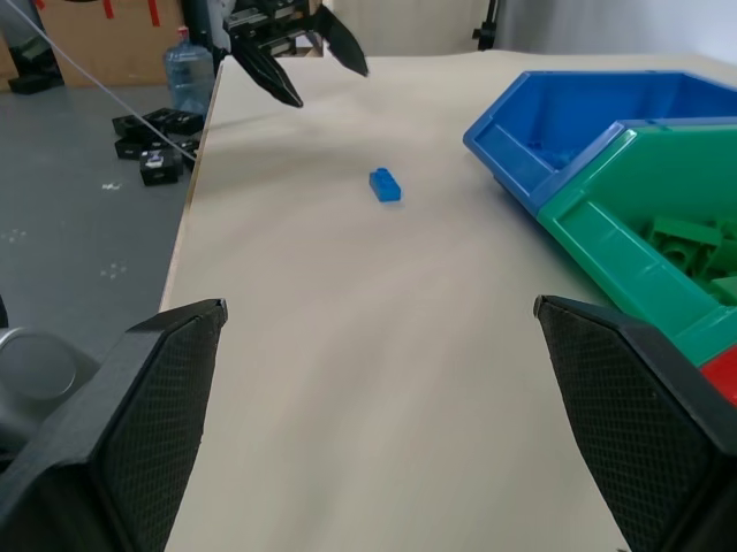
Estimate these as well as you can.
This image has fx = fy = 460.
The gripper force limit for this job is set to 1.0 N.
Query: Does the surface at x=275, y=184 lie farther from the camera than the surface at x=318, y=358? Write 1 for yes and 0 for no.
Result: 1
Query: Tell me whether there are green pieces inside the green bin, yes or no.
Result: Yes, there are.
Query: Work out which of the surface at x=288, y=160 and the surface at x=340, y=363 is closer to the camera.
Result: The surface at x=340, y=363.
Query: How much distance lies between the surface at x=340, y=363 and the block located at x=385, y=183, point to point?
Result: 15.7 cm.
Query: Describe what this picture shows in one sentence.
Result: A gripper's two dark jaws frame a pale tabletop with a small blue brick on it, colored bins to the right, and another black gripper at the far end.
Query: Estimate the distance from the camera to the block located at x=385, y=183.
Result: 32.2 cm.
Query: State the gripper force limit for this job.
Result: 1.0 N
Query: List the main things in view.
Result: Gripper jaws, table, blue brick, colored bins, green bricks, another gripper, water jug, cardboard
